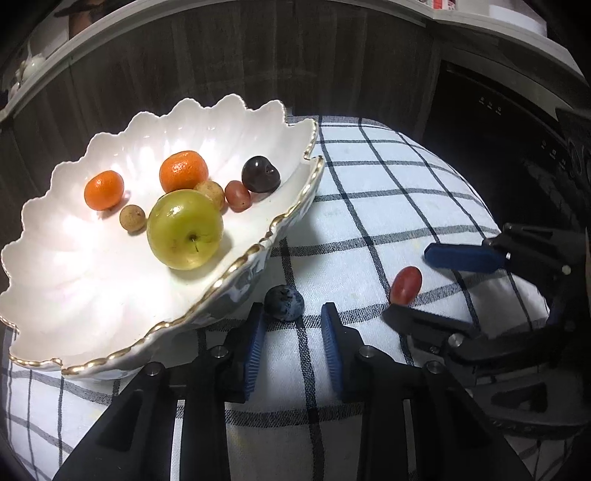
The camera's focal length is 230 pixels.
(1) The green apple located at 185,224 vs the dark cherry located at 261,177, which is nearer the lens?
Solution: green apple
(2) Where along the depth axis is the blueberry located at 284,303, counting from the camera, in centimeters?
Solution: 11.7
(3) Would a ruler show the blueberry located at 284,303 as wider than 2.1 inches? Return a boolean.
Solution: False
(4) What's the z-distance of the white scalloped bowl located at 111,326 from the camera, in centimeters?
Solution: 10.3
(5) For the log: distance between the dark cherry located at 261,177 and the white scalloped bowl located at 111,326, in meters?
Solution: 0.143
